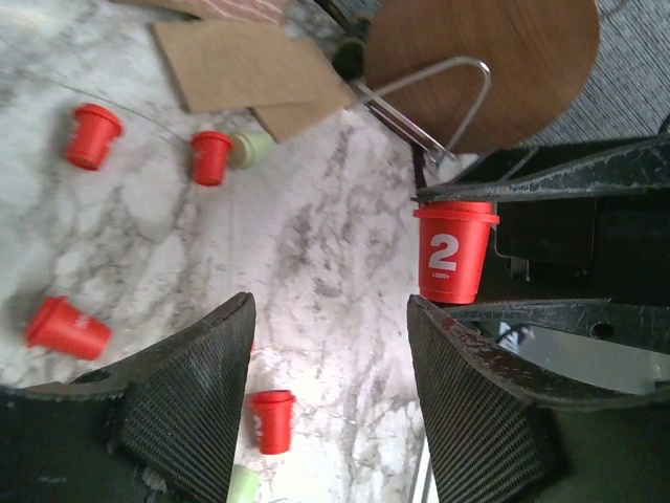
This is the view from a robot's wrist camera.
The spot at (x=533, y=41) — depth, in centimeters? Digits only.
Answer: 41.6
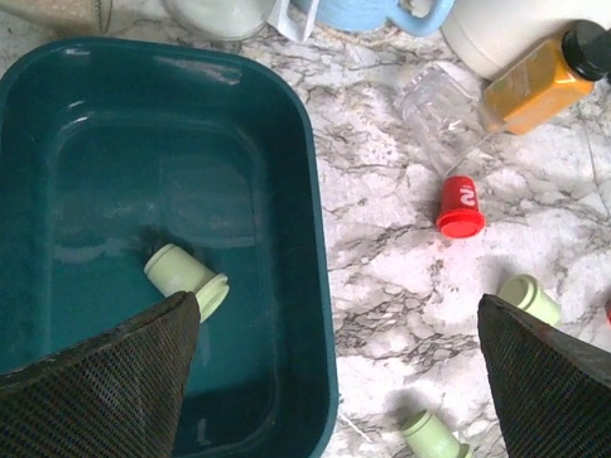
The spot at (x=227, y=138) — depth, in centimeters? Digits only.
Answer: 34.5
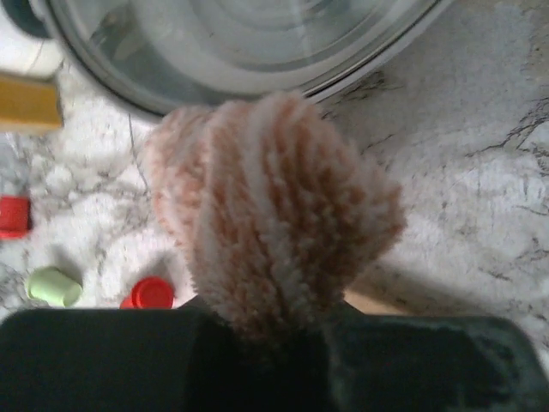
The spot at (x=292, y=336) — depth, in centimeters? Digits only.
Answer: 6.9
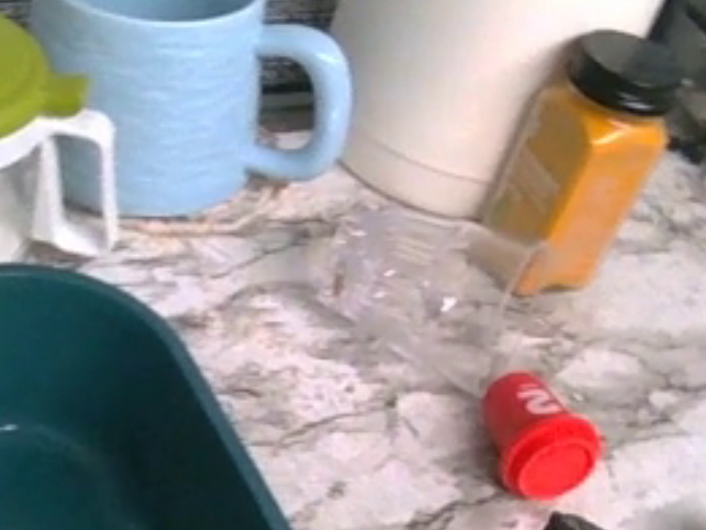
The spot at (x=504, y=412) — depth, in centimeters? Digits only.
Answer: 38.8
